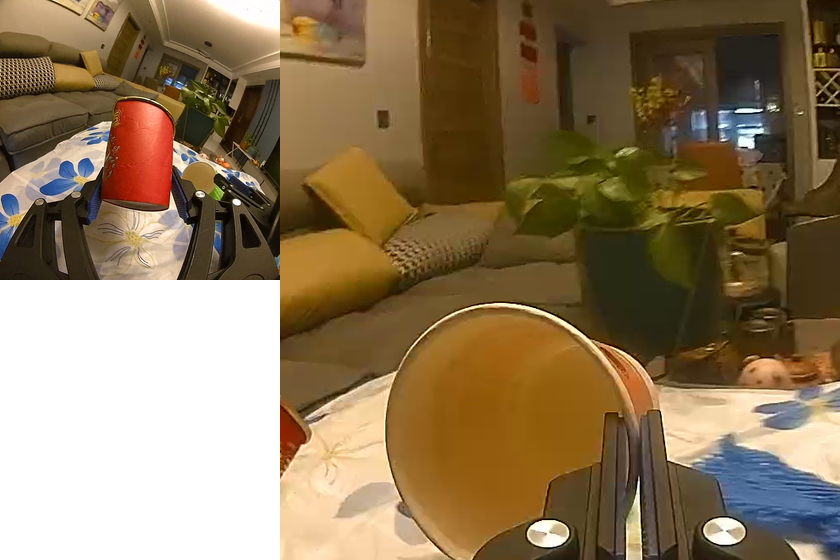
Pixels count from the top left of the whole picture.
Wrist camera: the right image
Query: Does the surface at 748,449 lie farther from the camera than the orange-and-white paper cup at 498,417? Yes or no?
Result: yes
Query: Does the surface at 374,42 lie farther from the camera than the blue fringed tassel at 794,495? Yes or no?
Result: yes
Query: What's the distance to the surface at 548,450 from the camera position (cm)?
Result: About 14.7 cm from the camera.
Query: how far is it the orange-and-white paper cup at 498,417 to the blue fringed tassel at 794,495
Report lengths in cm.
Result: The distance is about 22.4 cm.
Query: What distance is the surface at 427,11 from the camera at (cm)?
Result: Maybe 271.5 cm.
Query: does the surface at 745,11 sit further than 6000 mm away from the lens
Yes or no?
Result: no
